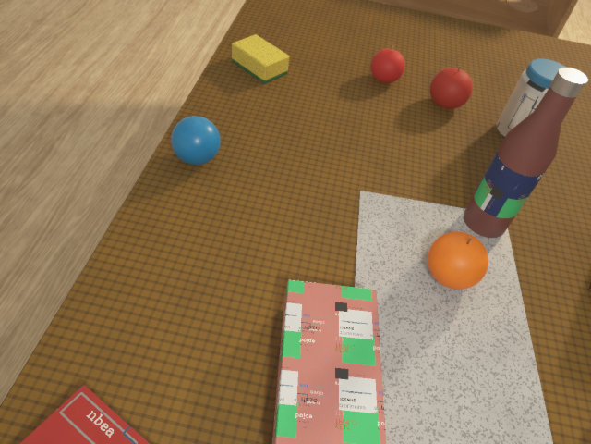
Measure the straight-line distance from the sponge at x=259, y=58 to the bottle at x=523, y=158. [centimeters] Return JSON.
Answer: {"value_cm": 46.4}
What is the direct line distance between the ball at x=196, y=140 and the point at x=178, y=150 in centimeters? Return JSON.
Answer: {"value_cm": 3.0}
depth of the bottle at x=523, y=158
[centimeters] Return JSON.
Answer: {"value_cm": 56.6}
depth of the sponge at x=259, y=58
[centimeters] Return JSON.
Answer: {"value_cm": 83.1}
